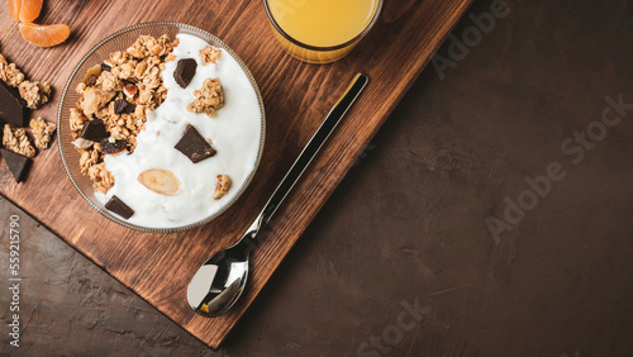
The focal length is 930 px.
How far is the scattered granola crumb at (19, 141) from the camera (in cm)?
59.3
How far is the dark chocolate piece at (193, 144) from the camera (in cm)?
54.2
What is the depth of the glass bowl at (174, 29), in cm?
57.0
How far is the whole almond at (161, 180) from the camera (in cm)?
54.7
